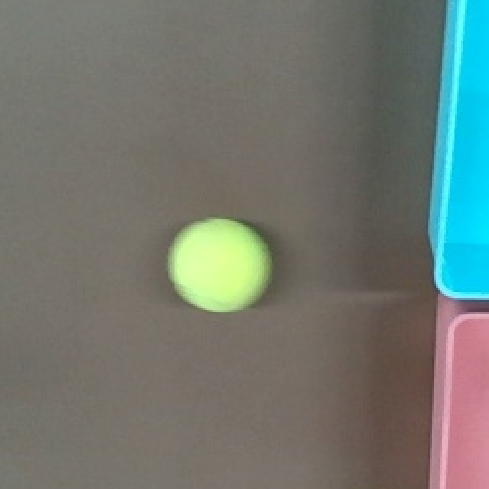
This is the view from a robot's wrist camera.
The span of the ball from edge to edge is 7.5 centimetres.
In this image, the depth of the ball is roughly 54.0 centimetres.
